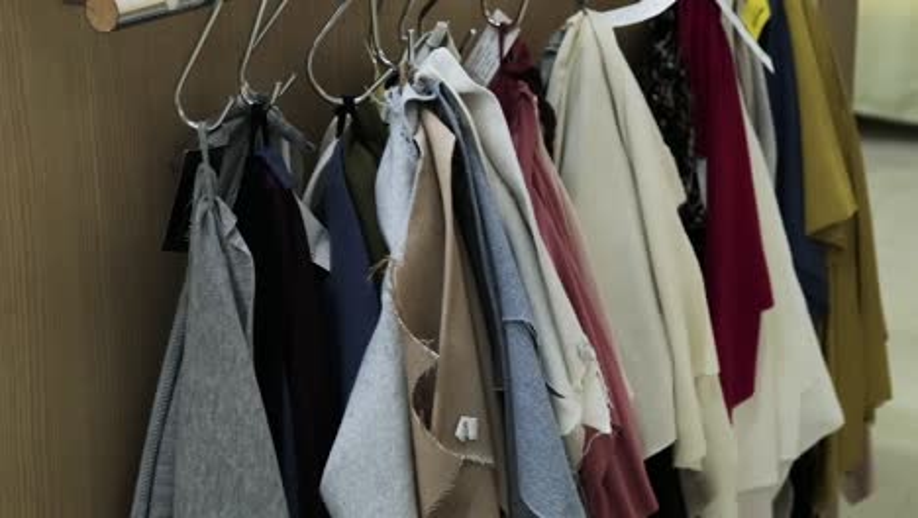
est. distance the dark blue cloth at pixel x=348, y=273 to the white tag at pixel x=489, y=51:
0.29 m
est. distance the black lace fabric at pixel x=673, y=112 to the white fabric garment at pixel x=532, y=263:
0.43 m
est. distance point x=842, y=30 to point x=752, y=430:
0.76 m
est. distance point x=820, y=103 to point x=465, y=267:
0.74 m
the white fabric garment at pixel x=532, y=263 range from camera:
1.66 m
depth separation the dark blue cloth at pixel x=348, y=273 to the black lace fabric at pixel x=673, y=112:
0.42 m
